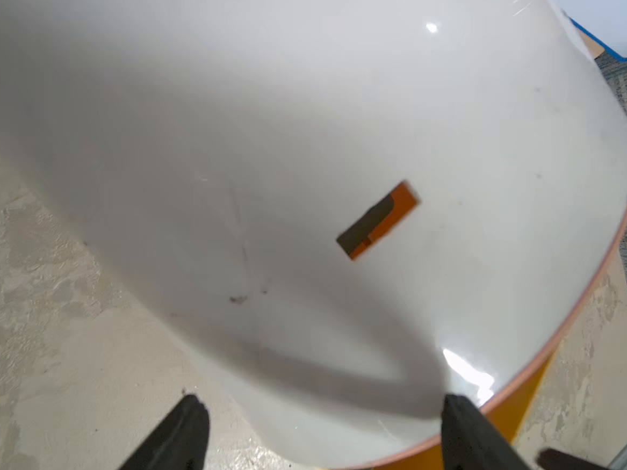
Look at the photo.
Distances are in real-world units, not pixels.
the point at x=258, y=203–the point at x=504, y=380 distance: 8.3 centimeters
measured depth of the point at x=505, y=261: 9.7 centimeters
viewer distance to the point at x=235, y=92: 8.3 centimeters
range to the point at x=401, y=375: 10.2 centimeters
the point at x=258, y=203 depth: 9.2 centimeters
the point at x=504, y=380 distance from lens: 10.2 centimeters
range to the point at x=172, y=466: 7.9 centimeters
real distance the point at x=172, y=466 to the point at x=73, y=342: 23.3 centimeters
